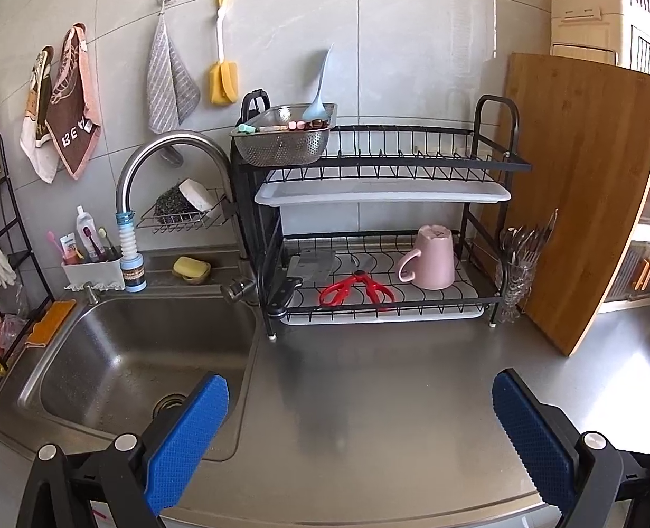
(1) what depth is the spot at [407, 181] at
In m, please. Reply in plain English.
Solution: The camera is 0.444 meters from the spot at [407, 181].
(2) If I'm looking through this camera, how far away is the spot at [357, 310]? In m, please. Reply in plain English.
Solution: It's 0.501 meters away.
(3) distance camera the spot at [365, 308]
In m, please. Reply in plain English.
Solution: Looks like 0.500 meters.
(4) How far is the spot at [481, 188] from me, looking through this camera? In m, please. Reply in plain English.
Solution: That's 0.425 meters.
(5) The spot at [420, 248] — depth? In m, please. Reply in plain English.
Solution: 0.565 meters, roughly.
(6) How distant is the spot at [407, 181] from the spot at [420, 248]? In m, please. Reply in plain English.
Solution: Approximately 0.161 meters.
